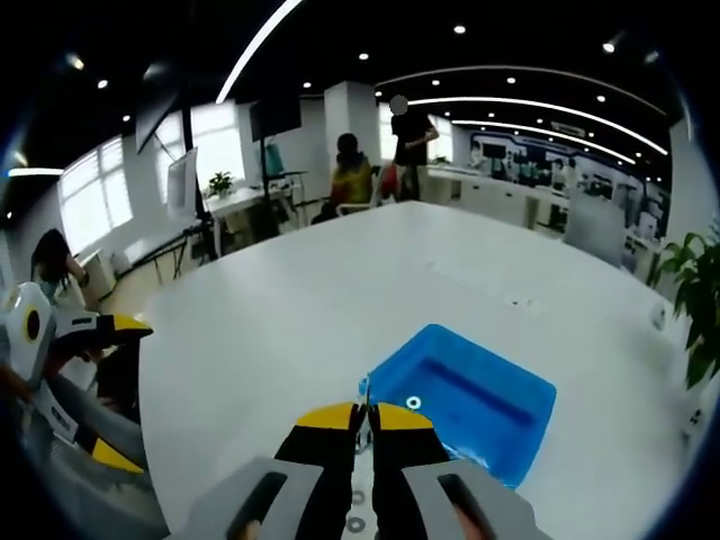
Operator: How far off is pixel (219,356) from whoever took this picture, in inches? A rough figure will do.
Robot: about 12 inches
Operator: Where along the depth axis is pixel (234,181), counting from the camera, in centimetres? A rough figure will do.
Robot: about 367 centimetres
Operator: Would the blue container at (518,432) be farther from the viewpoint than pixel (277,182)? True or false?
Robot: false
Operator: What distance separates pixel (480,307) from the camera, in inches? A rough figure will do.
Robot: about 15 inches
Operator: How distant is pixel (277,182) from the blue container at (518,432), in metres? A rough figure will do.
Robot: about 2.58 metres
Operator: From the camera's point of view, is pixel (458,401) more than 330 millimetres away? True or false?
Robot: false
